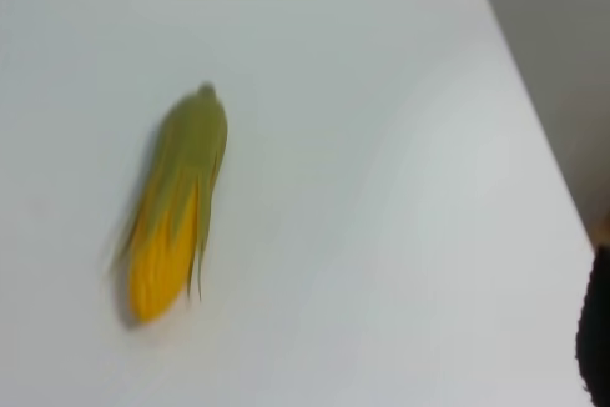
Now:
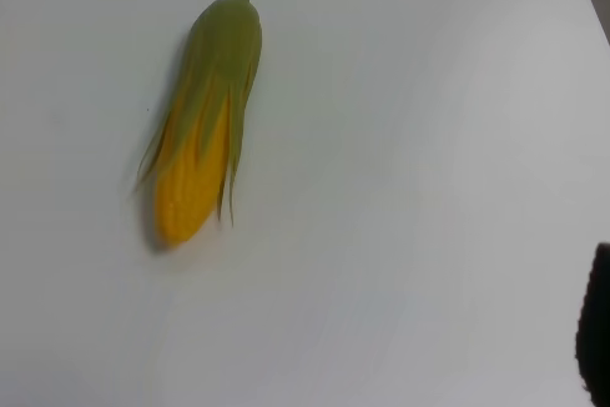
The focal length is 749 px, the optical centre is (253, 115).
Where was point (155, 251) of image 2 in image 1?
[128, 327]
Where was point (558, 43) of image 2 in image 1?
[492, 127]
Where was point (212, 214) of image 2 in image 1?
[182, 292]
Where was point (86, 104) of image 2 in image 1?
[66, 192]
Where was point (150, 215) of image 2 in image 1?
[125, 295]
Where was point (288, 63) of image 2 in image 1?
[251, 149]
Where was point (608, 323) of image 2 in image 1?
on the gripper
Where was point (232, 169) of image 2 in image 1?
[200, 249]
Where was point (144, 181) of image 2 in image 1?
[119, 263]
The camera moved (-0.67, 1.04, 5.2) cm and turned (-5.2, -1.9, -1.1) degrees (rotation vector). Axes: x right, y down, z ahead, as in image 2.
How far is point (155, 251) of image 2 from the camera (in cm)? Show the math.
Same point in image 1: (128, 327)
Lens distortion: small
Corrected for the turn = (128, 327) rotated by (5.2, 1.9, 1.1) degrees = (152, 252)
Shift in x = 152 - 155 = -3 px, too small to triangulate
Estimated depth: about 42.5 cm
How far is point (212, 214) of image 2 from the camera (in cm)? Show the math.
Same point in image 1: (182, 292)
Lens distortion: small
Corrected for the turn = (182, 292) rotated by (5.2, 1.9, 1.1) degrees = (205, 220)
Shift in x = 205 - 212 = -7 px, too small to triangulate
Estimated depth: about 44.1 cm
